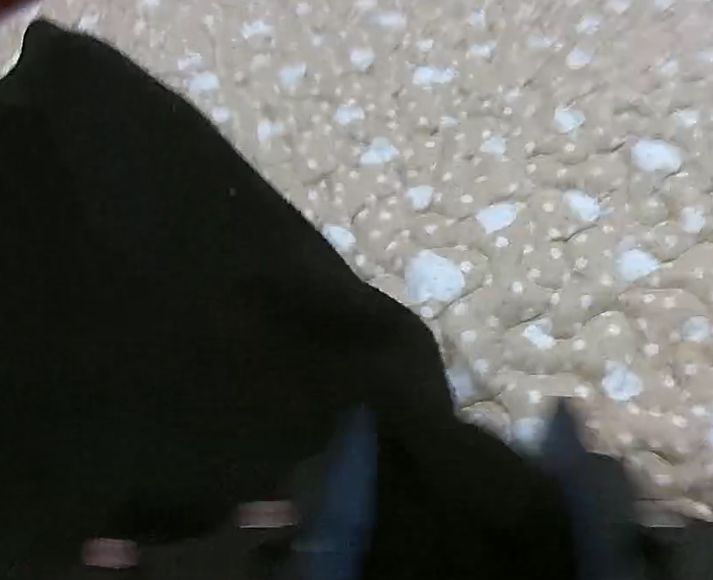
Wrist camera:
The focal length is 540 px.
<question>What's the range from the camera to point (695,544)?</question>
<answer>It's 2.4 inches away.</answer>
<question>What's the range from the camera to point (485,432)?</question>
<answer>It's 4.9 inches away.</answer>
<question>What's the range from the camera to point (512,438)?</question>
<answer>It's 4.9 inches away.</answer>
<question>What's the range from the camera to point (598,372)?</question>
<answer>It's 5.1 inches away.</answer>
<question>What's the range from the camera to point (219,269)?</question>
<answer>It's 6.1 inches away.</answer>
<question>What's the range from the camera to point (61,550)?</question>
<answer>It's 4.4 inches away.</answer>
